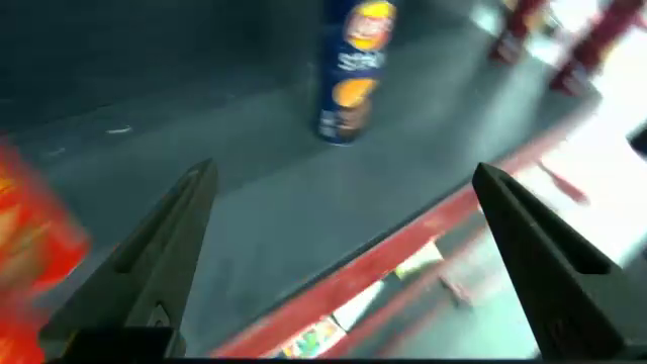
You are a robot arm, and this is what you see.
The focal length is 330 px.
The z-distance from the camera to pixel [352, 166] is 41.4 centimetres.
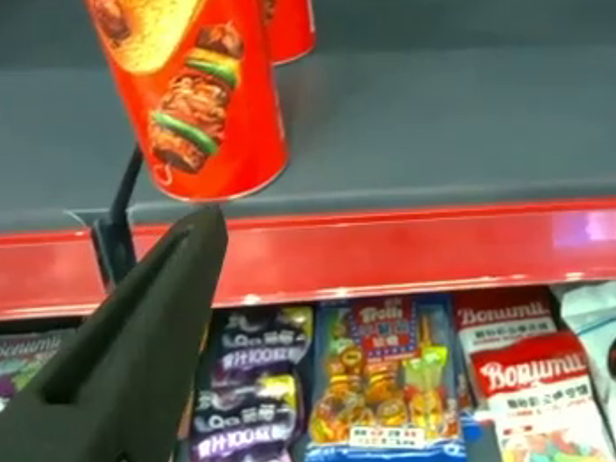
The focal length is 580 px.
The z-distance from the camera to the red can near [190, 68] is 23.2 centimetres.
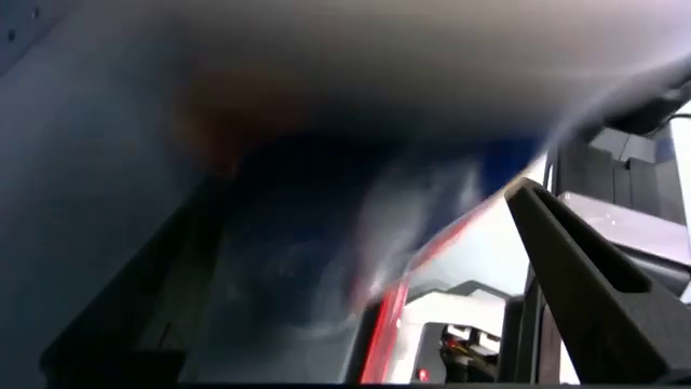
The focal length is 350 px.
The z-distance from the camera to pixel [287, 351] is 19.7 centimetres.
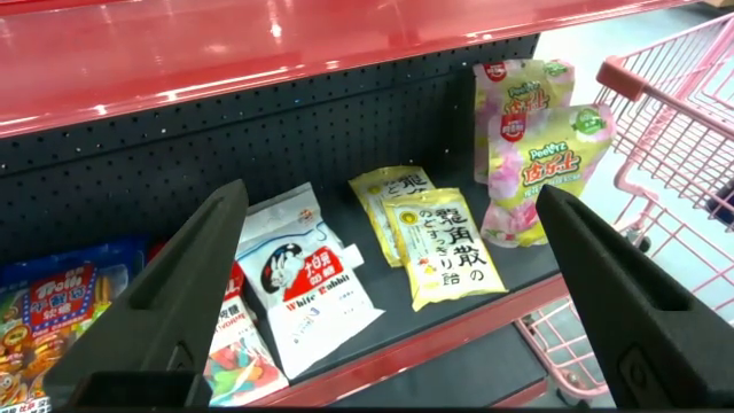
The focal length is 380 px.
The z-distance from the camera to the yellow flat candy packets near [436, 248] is 52.8 centimetres.
